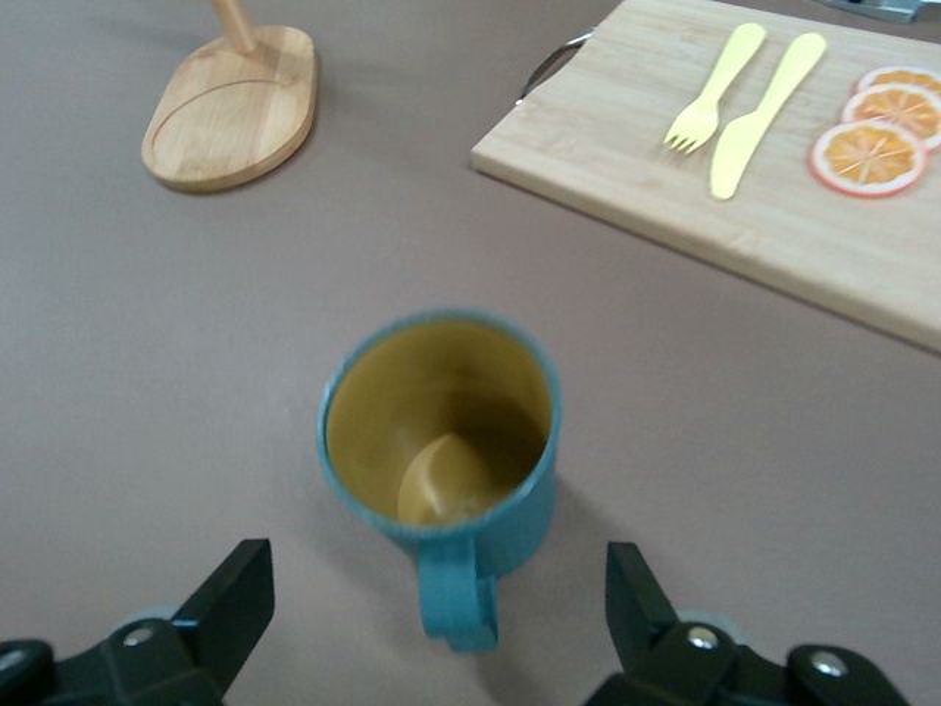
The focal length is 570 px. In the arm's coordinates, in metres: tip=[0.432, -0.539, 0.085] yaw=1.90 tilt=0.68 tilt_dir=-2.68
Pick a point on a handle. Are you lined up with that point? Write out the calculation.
Handle: at (455, 603)
Where the gripper would land if it went straight down: (444, 581)
Offset right in the picture ~ 0.003 m
Offset up in the picture ~ -0.006 m
Picture right, in the arm's axes = (cos(yaw), sin(yaw)) = (cos(1.90), sin(1.90)) = (-0.323, 0.946)
Picture up, in the arm's axes = (-sin(yaw), cos(yaw)) = (-0.946, -0.323)
Move = offset right * picture right + offset up * picture up = 0.003 * (-0.323, 0.946) + (-0.006) * (-0.946, -0.323) = (0.005, 0.005) m
New position = tip + move = (0.432, -0.539) + (0.005, 0.005) = (0.437, -0.534) m
Length of the move = sqrt(0.005**2 + 0.005**2) = 0.007 m
Lined up (within 0.02 m)? 0.007 < 0.02, so yes
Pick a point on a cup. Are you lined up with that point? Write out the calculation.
Cup: at (440, 428)
Where the gripper would land if it went straight down: (444, 581)
Offset right in the picture ~ -0.012 m
Offset up in the picture ~ 0.079 m
Picture right, in the arm's axes = (cos(yaw), sin(yaw)) = (cos(1.90), sin(1.90)) = (-0.323, 0.946)
Picture up, in the arm's axes = (-sin(yaw), cos(yaw)) = (-0.946, -0.323)
Move = offset right * picture right + offset up * picture up = -0.012 * (-0.323, 0.946) + 0.079 * (-0.946, -0.323) = (-0.071, -0.037) m
New position = tip + move = (0.432, -0.539) + (-0.071, -0.037) = (0.361, -0.576) m
Length of the move = sqrt((-0.071)**2 + (-0.037)**2) = 0.080 m
Lined up (within 0.02 m)? 0.080 >= 0.02, so no
